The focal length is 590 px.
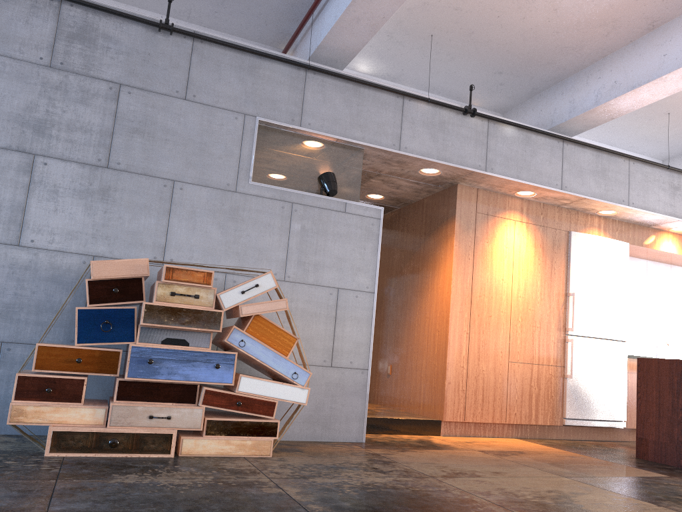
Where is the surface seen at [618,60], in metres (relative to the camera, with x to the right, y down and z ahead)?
(2.51, -2.07, 5.86)

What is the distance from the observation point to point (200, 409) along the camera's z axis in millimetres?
3956

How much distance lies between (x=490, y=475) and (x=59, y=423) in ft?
9.34

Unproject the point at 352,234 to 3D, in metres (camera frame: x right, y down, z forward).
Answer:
(-0.12, -0.32, 5.39)

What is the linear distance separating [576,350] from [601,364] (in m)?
0.40

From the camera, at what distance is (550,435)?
674 centimetres

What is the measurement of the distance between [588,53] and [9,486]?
19.7 ft

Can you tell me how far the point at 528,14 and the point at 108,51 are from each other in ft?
12.0

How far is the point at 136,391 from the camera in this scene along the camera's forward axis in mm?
3869

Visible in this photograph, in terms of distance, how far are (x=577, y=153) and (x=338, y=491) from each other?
194 inches

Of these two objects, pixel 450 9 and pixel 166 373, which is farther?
pixel 450 9

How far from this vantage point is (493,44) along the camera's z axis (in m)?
5.97

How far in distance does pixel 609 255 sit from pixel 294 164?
4.18 m

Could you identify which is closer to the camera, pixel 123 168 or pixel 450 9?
pixel 123 168

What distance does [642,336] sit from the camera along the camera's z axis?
27.8 feet

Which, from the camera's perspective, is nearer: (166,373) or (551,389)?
(166,373)

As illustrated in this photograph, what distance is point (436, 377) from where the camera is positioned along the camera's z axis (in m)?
6.35

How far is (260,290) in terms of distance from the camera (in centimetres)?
419

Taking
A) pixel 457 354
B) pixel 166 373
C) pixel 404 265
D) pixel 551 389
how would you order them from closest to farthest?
pixel 166 373 → pixel 457 354 → pixel 551 389 → pixel 404 265

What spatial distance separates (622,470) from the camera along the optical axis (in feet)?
15.9

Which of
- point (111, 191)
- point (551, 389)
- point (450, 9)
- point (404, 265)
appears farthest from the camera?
point (404, 265)

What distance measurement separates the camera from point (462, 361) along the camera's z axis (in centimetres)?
629

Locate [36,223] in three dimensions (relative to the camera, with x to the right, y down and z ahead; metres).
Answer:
(-2.43, -0.33, 4.35)
